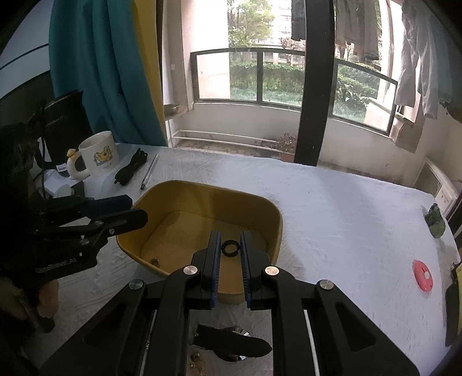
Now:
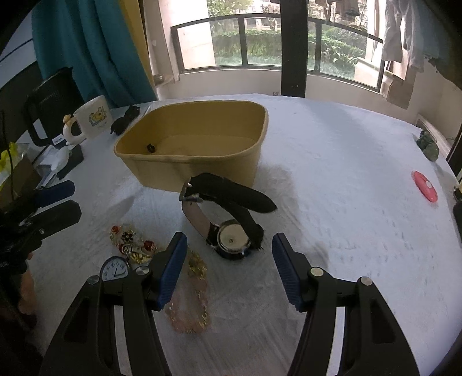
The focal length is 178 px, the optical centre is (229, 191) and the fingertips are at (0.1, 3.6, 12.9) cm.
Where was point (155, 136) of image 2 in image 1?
[160, 212]
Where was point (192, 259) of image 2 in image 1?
[193, 356]
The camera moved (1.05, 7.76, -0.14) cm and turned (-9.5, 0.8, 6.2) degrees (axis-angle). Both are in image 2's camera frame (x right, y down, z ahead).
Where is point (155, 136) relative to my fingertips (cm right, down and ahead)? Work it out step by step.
In image 1: (160, 212)
Lens distortion: too large to triangulate
Estimated depth ≈ 23.0 cm
Right of the camera ≈ -10.6 cm
Down from the camera ≈ -7.8 cm
From the fingertips = (right, down, depth) − fingertips = (-10.6, -7.8, 23.0) − (0.1, 3.6, 12.9) = (-10.7, -11.4, 10.1) cm
If I closed now, would that point be between the fingertips? no
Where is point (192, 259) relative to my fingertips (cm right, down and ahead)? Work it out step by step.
In image 1: (193, 356)
Lens distortion: too large to triangulate
Estimated depth ≈ 13.1 cm
Right of the camera ≈ -3.0 cm
Down from the camera ≈ 5.3 cm
From the fingertips = (right, down, depth) − fingertips = (-3.0, 5.3, 13.1) − (0.1, 3.6, 12.9) = (-3.1, 1.7, 0.2) cm
If I closed now, would that point be between the fingertips? maybe
